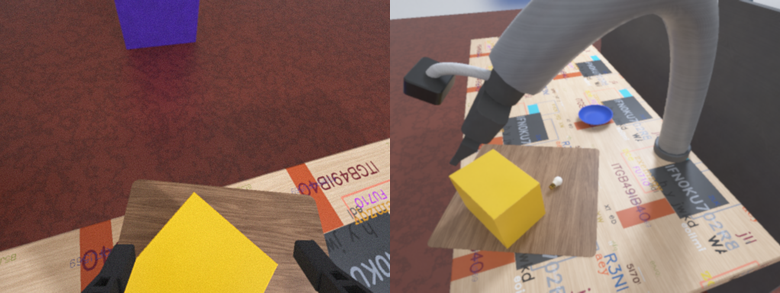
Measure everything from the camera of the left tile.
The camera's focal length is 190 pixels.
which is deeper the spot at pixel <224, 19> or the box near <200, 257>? The spot at pixel <224, 19>.
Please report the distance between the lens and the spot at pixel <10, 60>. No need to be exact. Roughly 1.3 meters.
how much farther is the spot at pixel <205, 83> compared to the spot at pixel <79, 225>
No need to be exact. Roughly 0.5 meters.
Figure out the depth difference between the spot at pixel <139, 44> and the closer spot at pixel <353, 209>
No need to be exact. Roughly 1.1 meters.
